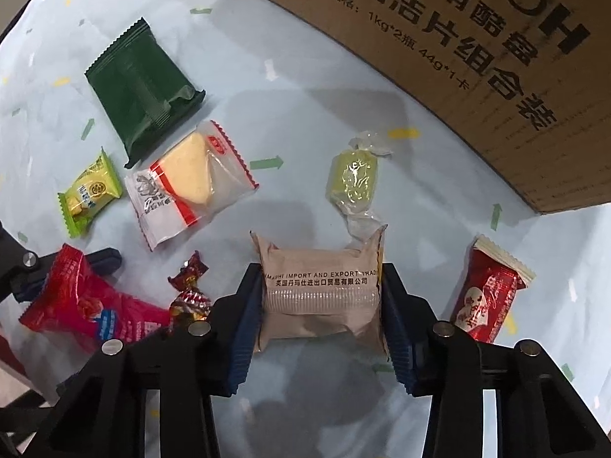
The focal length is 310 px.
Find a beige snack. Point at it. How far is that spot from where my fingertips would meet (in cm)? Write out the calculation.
Where the fingertips would meet: pixel (323, 272), depth: about 12.9 cm
Beige snack: pixel (314, 292), depth: about 9.9 cm
Ahead = object depth - fingertip depth = 9.9 - 12.9 = -3.0 cm
Right of the fingertips: about -0.3 cm
Down from the fingertips: about -0.2 cm
Distance = sqrt(ahead^2 + right^2 + down^2) = sqrt((-3.0)^2 + (-0.3)^2 + (-0.2)^2) = 3.0 cm
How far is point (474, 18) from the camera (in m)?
0.08
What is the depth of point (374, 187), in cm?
12.9
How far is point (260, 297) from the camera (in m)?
0.10
